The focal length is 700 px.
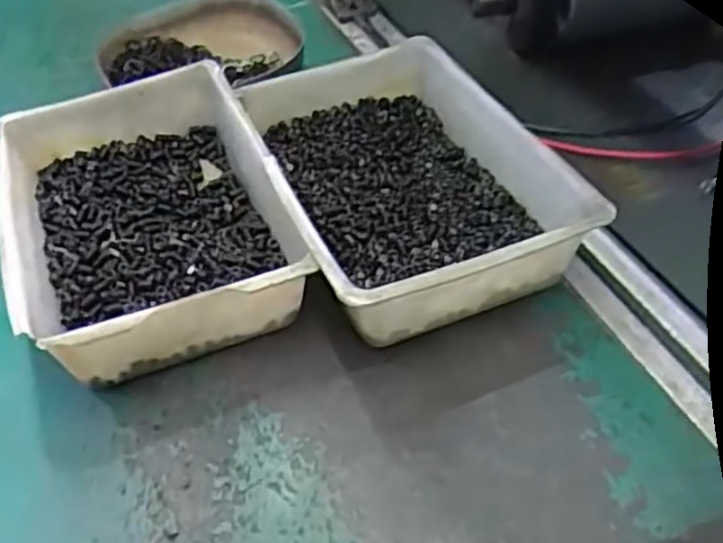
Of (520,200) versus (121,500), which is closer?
(121,500)

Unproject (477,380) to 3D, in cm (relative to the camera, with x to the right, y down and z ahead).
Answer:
(5.5, 5.1, 33.2)

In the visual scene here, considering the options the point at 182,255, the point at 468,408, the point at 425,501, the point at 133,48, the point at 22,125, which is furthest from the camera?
the point at 133,48

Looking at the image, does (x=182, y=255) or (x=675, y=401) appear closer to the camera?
(x=675, y=401)

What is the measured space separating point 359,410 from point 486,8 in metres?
0.322

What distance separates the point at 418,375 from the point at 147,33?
1.187 ft

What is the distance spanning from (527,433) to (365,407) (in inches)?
2.91

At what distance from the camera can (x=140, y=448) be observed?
0.319 m

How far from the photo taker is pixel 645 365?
0.328m

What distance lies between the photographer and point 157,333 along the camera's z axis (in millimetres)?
320

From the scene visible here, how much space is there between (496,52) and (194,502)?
1.334ft

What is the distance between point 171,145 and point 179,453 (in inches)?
8.38

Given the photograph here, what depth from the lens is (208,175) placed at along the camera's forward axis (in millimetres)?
438

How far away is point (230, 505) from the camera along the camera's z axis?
0.297 m

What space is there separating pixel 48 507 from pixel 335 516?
0.416 feet

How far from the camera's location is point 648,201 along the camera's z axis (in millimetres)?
416

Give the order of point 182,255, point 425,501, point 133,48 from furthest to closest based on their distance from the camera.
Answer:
point 133,48 → point 182,255 → point 425,501

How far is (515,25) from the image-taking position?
1.674 ft

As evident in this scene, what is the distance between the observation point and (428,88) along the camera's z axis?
1.443ft

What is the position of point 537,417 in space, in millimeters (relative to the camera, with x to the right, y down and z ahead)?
(79, 66, 317)

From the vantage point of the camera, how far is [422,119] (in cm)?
44.1

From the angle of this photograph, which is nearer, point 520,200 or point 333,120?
point 520,200

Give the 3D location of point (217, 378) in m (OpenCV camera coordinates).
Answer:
(-0.070, 0.052, 0.343)
